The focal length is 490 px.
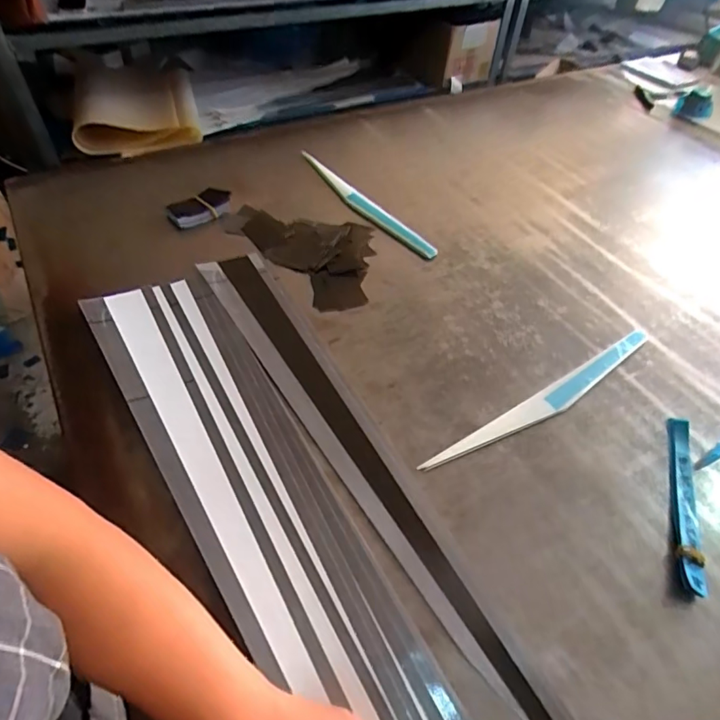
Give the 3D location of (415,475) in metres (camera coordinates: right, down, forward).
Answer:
(0.062, 0.130, 0.548)

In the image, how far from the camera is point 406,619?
450mm

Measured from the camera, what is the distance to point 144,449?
0.55 meters

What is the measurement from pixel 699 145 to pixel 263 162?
101.1 cm

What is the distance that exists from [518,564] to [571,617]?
0.06 meters

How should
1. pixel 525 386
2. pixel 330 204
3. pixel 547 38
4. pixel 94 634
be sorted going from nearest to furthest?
pixel 94 634, pixel 525 386, pixel 330 204, pixel 547 38

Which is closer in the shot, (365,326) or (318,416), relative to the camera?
(318,416)

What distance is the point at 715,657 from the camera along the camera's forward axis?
44.1 centimetres

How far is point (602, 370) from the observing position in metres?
0.65

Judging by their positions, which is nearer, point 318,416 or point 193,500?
point 193,500

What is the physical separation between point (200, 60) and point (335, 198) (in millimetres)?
1551

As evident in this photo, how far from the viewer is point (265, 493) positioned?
52.5 cm

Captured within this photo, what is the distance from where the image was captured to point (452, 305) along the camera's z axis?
0.73 m

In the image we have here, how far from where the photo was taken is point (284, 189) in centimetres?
99.4

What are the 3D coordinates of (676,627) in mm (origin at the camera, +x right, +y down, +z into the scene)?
(299, 252, 459)

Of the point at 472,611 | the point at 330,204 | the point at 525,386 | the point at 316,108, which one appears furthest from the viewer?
the point at 316,108

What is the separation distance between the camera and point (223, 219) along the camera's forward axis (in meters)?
0.84

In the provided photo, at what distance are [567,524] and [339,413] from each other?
27.9 cm

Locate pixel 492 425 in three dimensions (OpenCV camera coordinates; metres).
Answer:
(0.162, 0.080, 0.595)

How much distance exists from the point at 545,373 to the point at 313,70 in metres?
1.57

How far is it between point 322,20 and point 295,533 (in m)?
1.35

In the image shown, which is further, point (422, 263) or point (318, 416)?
point (422, 263)

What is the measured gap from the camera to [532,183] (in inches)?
37.14
